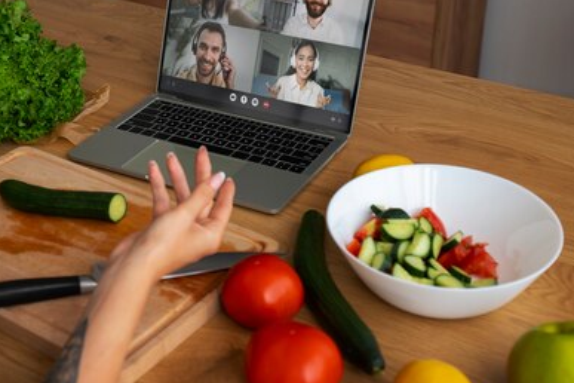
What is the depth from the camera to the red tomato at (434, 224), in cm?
120.8
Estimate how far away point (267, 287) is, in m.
1.085
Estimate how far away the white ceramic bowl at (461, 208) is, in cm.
120.4
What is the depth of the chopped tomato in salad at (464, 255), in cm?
114.0
